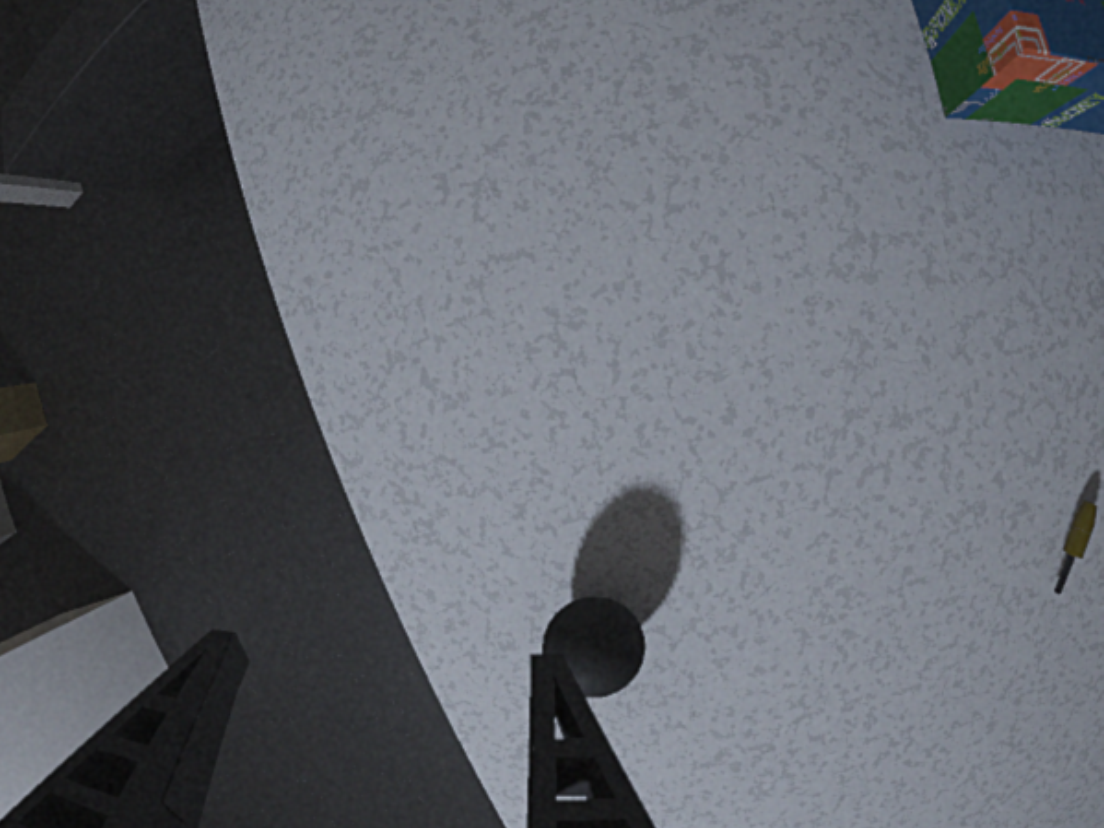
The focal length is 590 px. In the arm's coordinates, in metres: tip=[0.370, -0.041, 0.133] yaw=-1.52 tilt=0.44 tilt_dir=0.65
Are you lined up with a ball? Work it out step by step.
Ball: at (598, 644)
Going straight down, the gripper lands at: (559, 473)
Error right in the picture ≈ 0.022 m
Error up in the picture ≈ -0.052 m
Picture right, in the arm's axes = (cos(yaw), sin(yaw)) = (cos(-1.52), sin(-1.52)) = (0.051, -0.999)
Picture up, in the arm's axes = (-sin(yaw), cos(yaw)) = (0.999, 0.051)
Move = error right · picture right + error up · picture up = 0.022 · (0.051, -0.999) + (-0.052) · (0.999, 0.051) = (-0.051, -0.025) m
New position = tip + move = (0.370, -0.041) + (-0.051, -0.025) = (0.319, -0.066) m
Length of the move = √((-0.051)² + (-0.025)²) = 0.057 m
Lined up (within 0.02 m)? 0.057 ≥ 0.02, so no
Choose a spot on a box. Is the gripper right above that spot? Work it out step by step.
Box: at (1018, 58)
Going straight down, the gripper lands at: (559, 473)
Error right in the picture ≈ 0.151 m
Error up in the picture ≈ 0.143 m
Picture right, in the arm's axes = (cos(yaw), sin(yaw)) = (cos(-1.52), sin(-1.52)) = (0.051, -0.999)
Picture up, in the arm's axes = (-sin(yaw), cos(yaw)) = (0.999, 0.051)
Move = error right · picture right + error up · picture up = 0.151 · (0.051, -0.999) + 0.143 · (0.999, 0.051) = (0.151, -0.144) m
New position = tip + move = (0.370, -0.041) + (0.151, -0.144) = (0.521, -0.185) m
Length of the move = √(0.151² + (-0.144)²) = 0.209 m
Lined up (within 0.02 m)? 0.209 ≥ 0.02, so no
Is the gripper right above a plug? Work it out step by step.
Plug: at (1077, 539)
Going straight down, the gripper lands at: (559, 473)
Error right in the picture ≈ 0.221 m
Error up in the picture ≈ -0.014 m
Picture right, in the arm's axes = (cos(yaw), sin(yaw)) = (cos(-1.52), sin(-1.52)) = (0.051, -0.999)
Picture up, in the arm's axes = (-sin(yaw), cos(yaw)) = (0.999, 0.051)
Move = error right · picture right + error up · picture up = 0.221 · (0.051, -0.999) + (-0.014) · (0.999, 0.051) = (-0.003, -0.221) m
New position = tip + move = (0.370, -0.041) + (-0.003, -0.221) = (0.367, -0.262) m
Length of the move = √((-0.003)² + (-0.221)²) = 0.221 m
Lined up (within 0.02 m)? 0.221 ≥ 0.02, so no
